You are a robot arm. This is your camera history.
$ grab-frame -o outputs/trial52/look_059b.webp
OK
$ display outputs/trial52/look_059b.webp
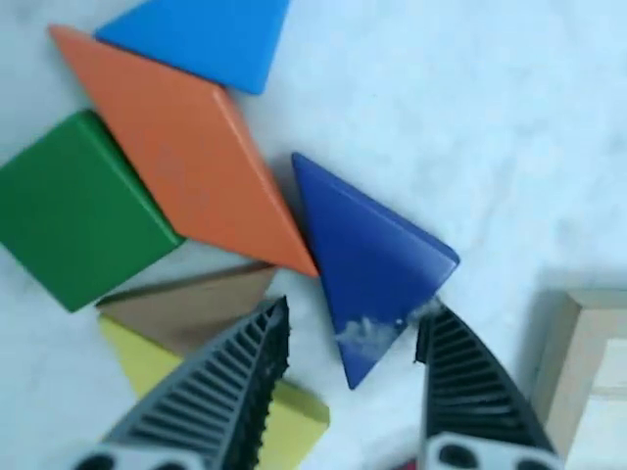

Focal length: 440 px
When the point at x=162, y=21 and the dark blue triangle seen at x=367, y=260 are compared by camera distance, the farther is the dark blue triangle seen at x=367, y=260.
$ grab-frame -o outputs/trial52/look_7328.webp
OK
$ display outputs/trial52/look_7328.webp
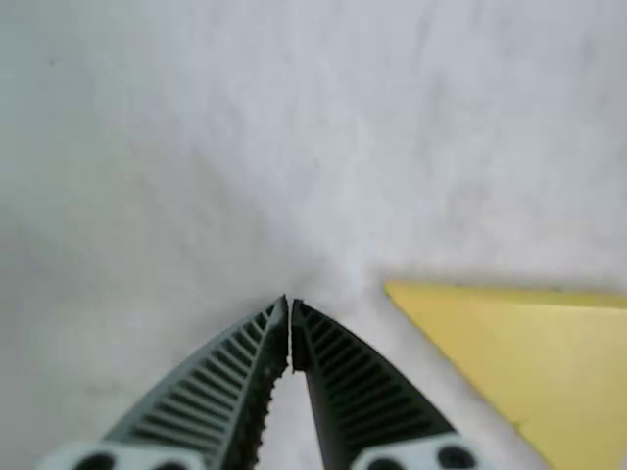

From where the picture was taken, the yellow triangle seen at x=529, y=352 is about 4.7 in away.
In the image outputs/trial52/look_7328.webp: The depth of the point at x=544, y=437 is 4.9 in.
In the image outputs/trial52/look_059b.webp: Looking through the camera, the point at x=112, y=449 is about 2.9 in away.
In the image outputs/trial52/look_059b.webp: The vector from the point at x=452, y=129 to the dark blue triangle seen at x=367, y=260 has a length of 1.4 in.
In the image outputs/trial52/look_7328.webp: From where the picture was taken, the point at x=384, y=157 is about 4.4 in away.
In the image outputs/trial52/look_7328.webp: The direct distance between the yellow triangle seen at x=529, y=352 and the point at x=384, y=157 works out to 2.6 in.
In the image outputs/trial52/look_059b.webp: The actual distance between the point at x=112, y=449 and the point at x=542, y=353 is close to 4.3 in.
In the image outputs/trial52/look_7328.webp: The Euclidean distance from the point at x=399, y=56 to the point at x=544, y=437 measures 4.4 in.
